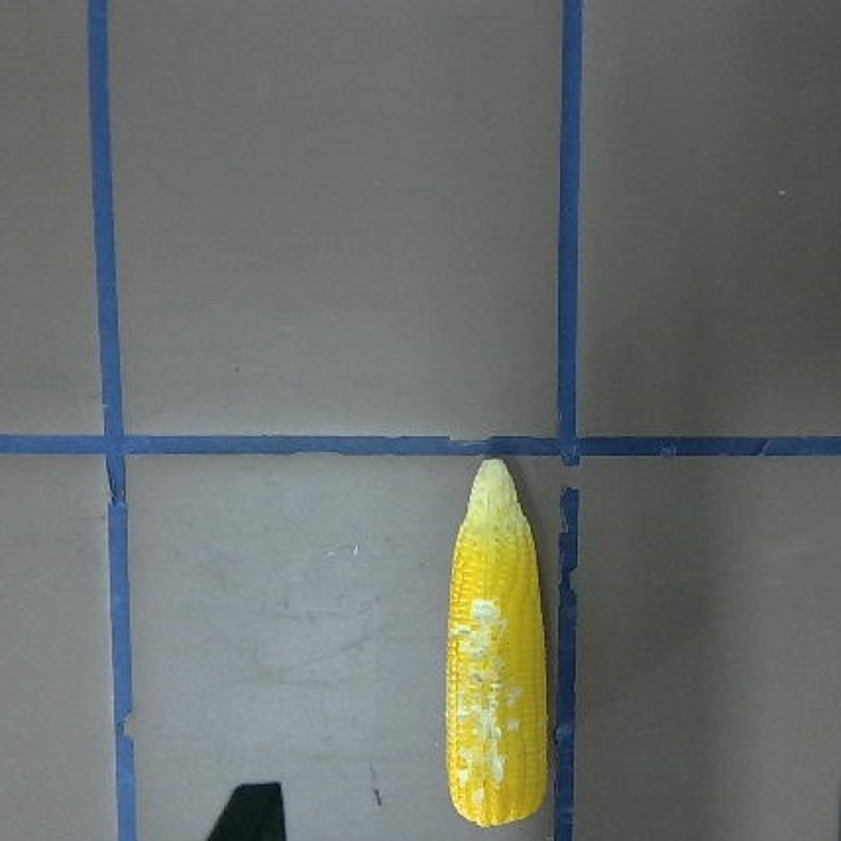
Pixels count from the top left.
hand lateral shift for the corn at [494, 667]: left: 10 millimetres
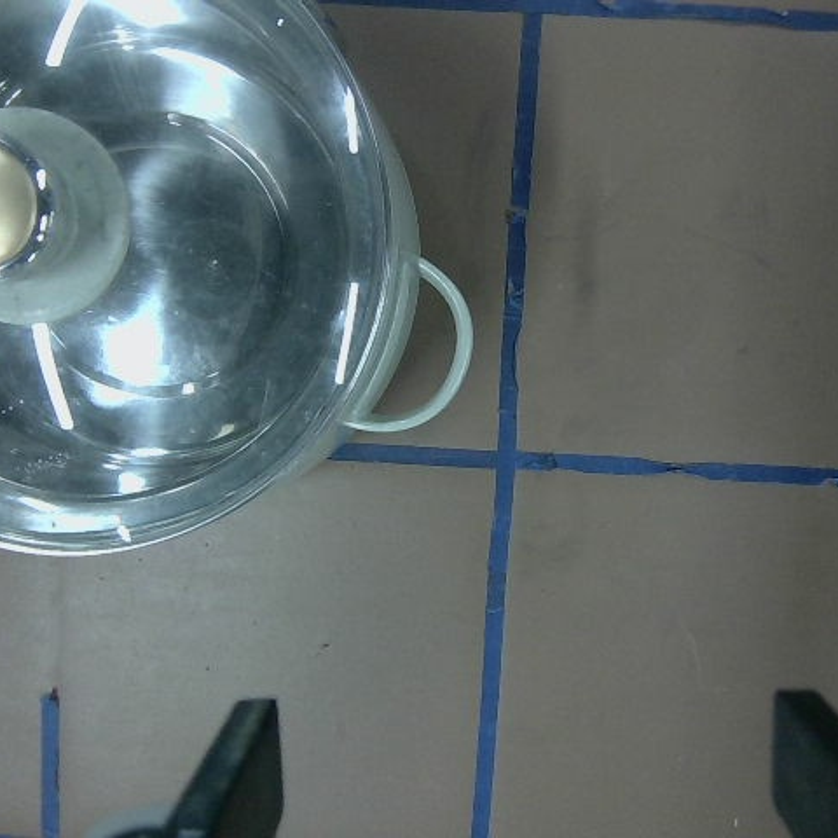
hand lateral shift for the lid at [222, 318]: left: 126 millimetres
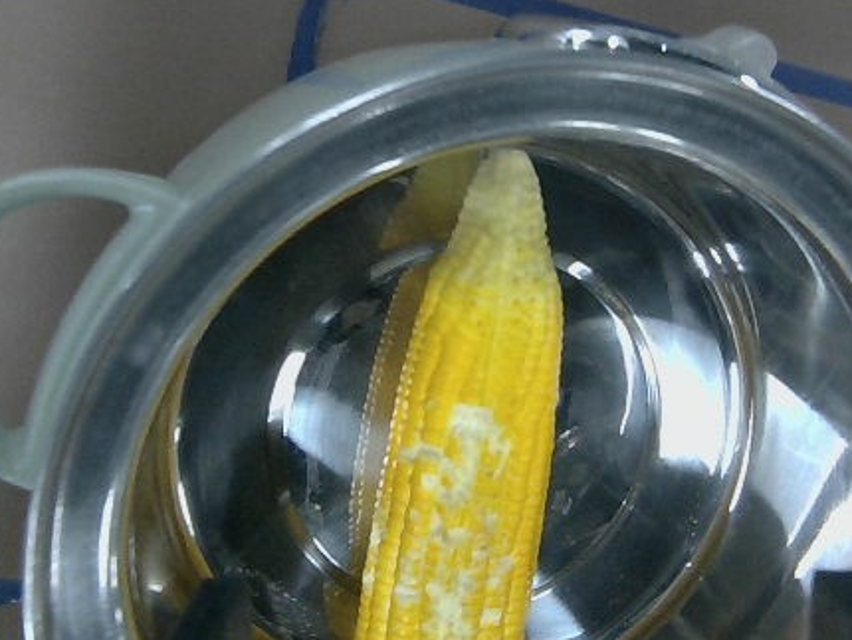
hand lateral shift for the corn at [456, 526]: left: 12 millimetres
